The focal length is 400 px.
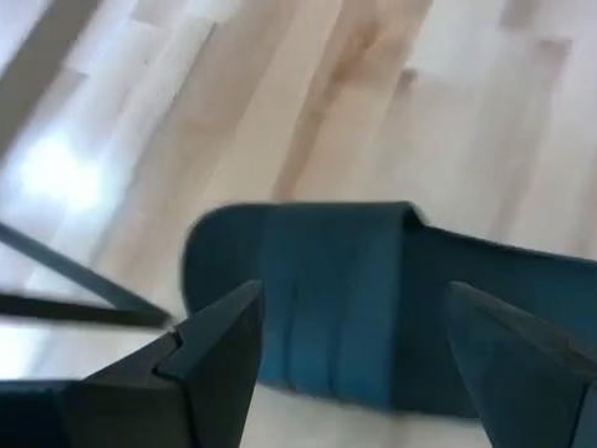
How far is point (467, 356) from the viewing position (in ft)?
0.295

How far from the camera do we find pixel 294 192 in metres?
0.271

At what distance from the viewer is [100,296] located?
11.03 inches

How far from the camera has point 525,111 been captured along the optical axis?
253mm

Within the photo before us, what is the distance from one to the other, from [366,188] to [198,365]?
0.208 metres

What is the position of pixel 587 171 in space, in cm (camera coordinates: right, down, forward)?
(17.4, -3.2, 23.2)

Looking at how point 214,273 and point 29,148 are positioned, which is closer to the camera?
point 214,273

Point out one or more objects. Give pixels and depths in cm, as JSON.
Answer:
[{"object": "strap", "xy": [335, 305], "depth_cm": 19.2}]

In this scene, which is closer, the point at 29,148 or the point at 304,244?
the point at 304,244

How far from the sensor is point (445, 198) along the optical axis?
0.801ft

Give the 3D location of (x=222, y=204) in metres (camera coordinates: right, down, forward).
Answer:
(-0.053, -0.013, 0.286)

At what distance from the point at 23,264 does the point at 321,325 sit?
9.44 inches

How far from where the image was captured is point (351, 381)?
182 mm

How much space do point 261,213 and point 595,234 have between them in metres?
0.189

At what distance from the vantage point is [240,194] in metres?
0.285

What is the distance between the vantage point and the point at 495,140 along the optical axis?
0.251 m

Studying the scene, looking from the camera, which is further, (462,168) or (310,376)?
(462,168)

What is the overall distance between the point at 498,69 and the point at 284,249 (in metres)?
0.195
